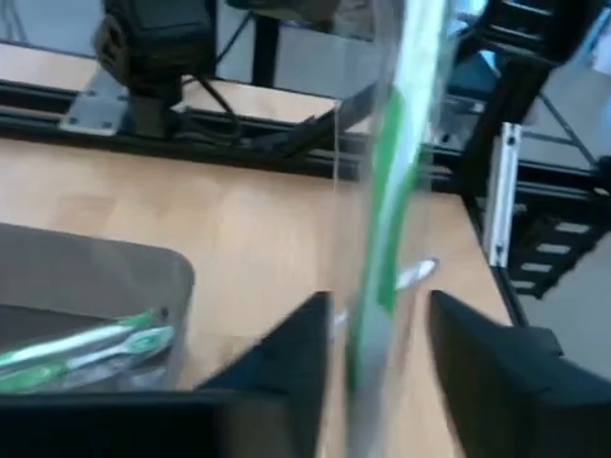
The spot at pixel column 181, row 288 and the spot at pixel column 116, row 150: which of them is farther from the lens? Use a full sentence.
Given the spot at pixel column 181, row 288 and the spot at pixel column 116, row 150, the farther one from the lens is the spot at pixel column 116, row 150.
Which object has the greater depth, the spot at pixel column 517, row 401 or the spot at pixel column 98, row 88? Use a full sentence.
Of the spot at pixel column 517, row 401 and the spot at pixel column 98, row 88, the one sitting further away is the spot at pixel column 98, row 88.
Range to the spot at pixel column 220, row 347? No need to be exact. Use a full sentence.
The distance from the camera to the spot at pixel column 220, row 347 is 31 cm.
